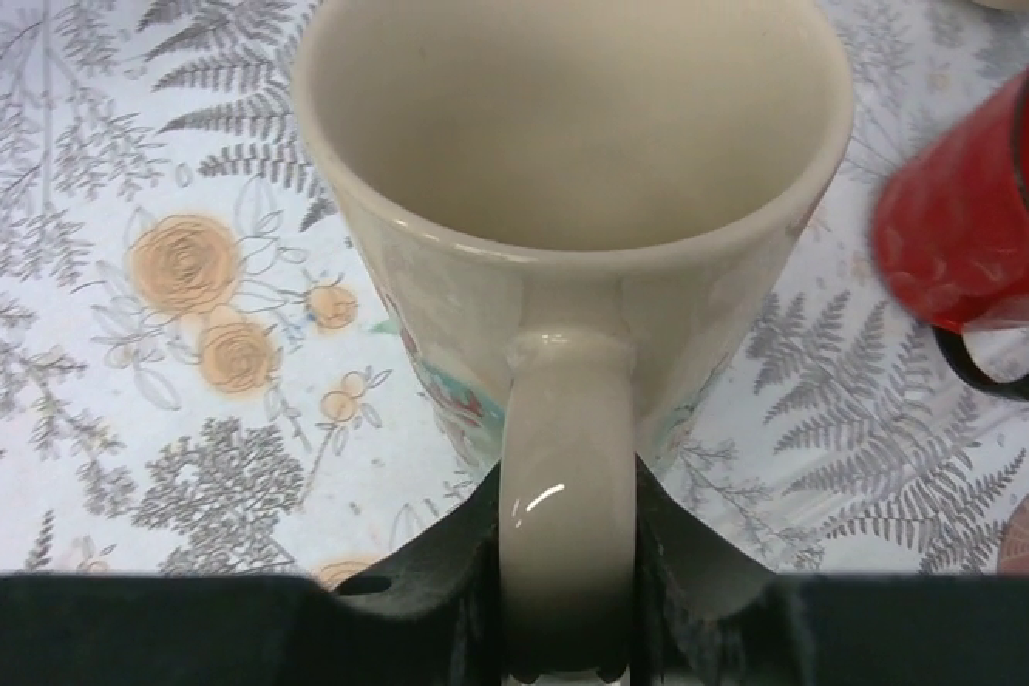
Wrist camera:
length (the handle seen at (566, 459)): 5.1 cm
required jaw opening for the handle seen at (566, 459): 1.8 cm
